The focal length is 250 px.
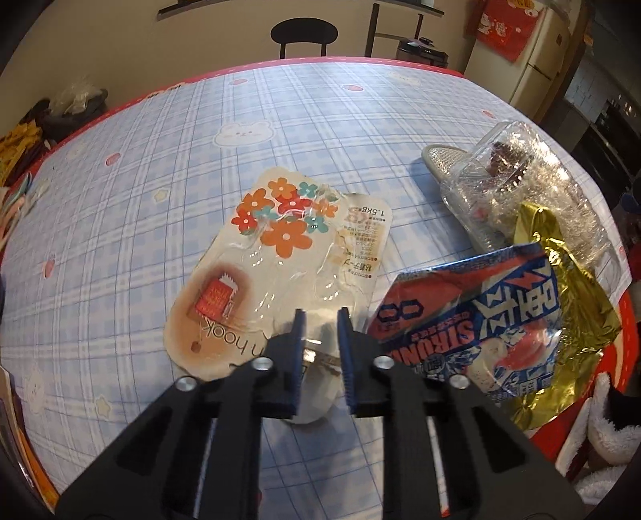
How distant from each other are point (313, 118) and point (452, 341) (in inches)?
10.12

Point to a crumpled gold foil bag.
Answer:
(577, 304)

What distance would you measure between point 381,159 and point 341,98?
135 millimetres

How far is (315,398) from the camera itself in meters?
0.12

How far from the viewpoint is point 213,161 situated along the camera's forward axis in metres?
0.21

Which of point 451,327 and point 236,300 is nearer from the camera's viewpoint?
point 451,327

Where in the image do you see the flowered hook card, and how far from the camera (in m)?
[277, 256], 0.158 m

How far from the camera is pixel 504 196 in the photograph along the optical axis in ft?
0.43

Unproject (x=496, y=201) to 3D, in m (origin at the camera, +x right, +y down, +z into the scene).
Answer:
(0.120, -0.038, 0.135)

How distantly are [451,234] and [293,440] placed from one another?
18.9 centimetres

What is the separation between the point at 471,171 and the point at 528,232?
6.2 centimetres

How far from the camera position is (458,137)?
0.26 metres

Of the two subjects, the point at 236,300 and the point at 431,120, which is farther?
the point at 431,120

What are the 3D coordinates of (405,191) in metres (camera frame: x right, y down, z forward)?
(0.073, -0.056, 0.202)

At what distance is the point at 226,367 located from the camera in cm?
12.3

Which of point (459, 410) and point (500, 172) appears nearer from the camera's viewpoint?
point (459, 410)

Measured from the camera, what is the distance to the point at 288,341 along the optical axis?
0.10 meters

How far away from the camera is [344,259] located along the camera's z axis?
0.528ft

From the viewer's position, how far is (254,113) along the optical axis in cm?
25.2

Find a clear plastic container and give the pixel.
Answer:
[521, 176]
